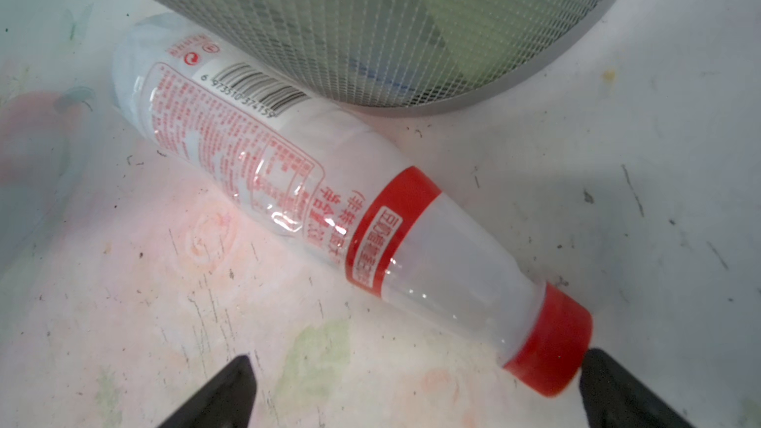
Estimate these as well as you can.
Prompt: Suppose you drive the end effector forward by 3 in. Would you still come up short of the bottle at (308, 170)? Format: JSON
Response: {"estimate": false}

Prompt: Is the target, the red cap at (545, 364), left or right of where the fingers are? Format: JSON
Response: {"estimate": "right"}

Prompt: With depth held fixed, what translation aligns the gripper with the bottle at (308, 170) in inches? Format: JSON Positive means right and down.
Response: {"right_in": -1.3, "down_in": -1.6}

